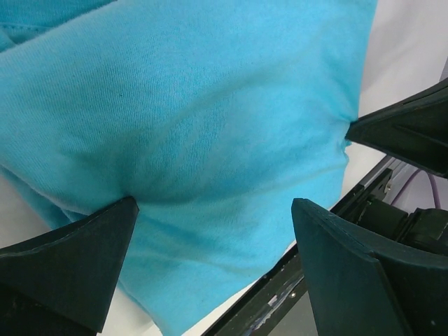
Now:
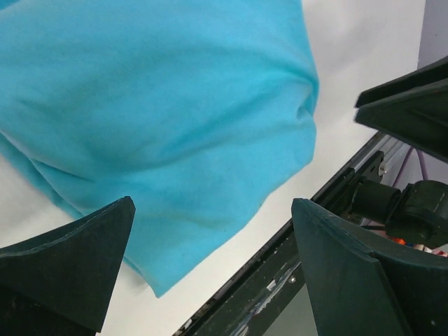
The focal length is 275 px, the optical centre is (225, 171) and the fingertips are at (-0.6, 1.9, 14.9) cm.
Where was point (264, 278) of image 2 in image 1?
[268, 295]
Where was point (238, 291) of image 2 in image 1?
[242, 309]
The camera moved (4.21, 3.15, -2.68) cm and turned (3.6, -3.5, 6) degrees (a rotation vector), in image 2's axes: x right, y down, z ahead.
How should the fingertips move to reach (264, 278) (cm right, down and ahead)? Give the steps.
Match in image 1: (268, 295)
Lens distortion: small
With the camera's turn undone = (268, 295) rotated by (-3.6, 3.5, -6) degrees = (301, 312)
Disparity in x = 301 - 264 = 37 px
Pixels from centre = 301 - 225 = 76 px
Depth = (focal length · move right - pixels from centre · move ahead) / disparity = (275 · 4.21 - 76 · (-2.68)) / 37 = (1157.75 - (-203.68)) / 37 = 1361.43 / 37 = 36.8 cm
Right of the camera ≈ 5.3 cm
Down from the camera ≈ 14.5 cm
Offset = (right, down, depth) - fingertips = (5.3, 14.5, 36.8) - (-0.6, 1.9, 14.9) = (5.9, 12.6, 21.9) cm
Between the fingers? no
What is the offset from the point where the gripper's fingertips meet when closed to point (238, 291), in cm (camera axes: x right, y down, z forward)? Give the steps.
Match in image 1: (242, 309)
Lens distortion: small
With the camera's turn undone = (242, 309) rotated by (-3.6, 3.5, -6) degrees = (276, 329)
Disparity in x = 276 - 238 = 38 px
Pixels from centre = 276 - 225 = 51 px
Depth = (focal length · move right - pixels from centre · move ahead) / disparity = (275 · 4.21 - 51 · (-2.68)) / 38 = (1157.75 - (-136.68)) / 38 = 1294.43 / 38 = 34.1 cm
Right of the camera ≈ 1.6 cm
Down from the camera ≈ 15.1 cm
Offset = (right, down, depth) - fingertips = (1.6, 15.1, 34.1) - (-0.6, 1.9, 14.9) = (2.2, 13.2, 19.2) cm
Between the fingers? no
